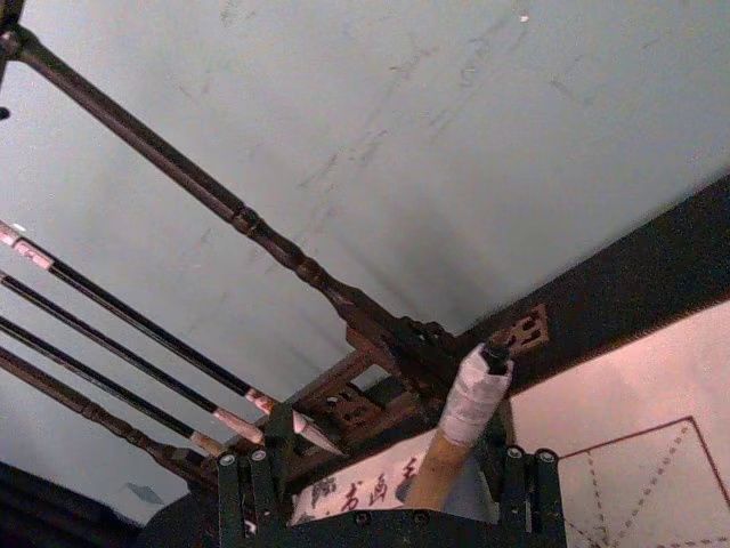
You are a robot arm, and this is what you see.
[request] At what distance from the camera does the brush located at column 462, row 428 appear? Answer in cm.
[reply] 14.0 cm.
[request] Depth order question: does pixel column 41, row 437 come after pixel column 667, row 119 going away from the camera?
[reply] Yes.
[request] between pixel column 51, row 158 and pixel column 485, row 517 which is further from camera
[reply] Pixel column 51, row 158.
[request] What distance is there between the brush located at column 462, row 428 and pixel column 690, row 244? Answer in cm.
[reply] 20.9 cm.
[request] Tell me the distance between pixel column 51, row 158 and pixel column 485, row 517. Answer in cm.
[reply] 40.6 cm.
